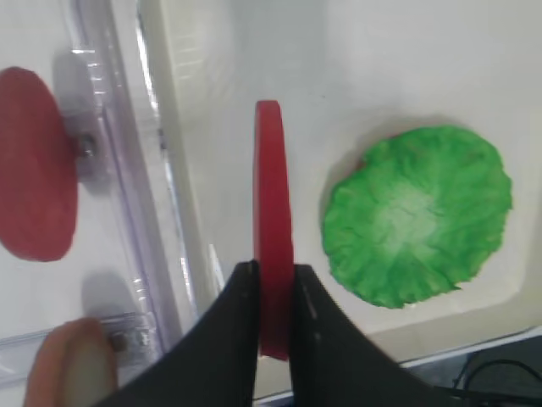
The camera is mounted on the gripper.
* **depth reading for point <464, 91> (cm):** 25
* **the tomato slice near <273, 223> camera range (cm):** 10
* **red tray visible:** False
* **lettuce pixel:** <417, 214>
